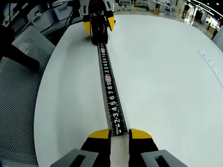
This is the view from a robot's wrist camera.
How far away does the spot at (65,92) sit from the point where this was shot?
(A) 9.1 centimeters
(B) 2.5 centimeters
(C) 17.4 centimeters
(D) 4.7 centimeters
(C)
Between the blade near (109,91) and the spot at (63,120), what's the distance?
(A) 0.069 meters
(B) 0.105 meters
(B)
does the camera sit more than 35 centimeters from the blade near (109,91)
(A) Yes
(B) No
(B)
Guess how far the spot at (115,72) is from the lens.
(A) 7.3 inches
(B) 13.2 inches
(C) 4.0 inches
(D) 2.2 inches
(A)
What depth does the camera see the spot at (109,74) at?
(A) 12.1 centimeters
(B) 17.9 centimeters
(B)
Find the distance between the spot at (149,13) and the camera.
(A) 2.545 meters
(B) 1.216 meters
(A)
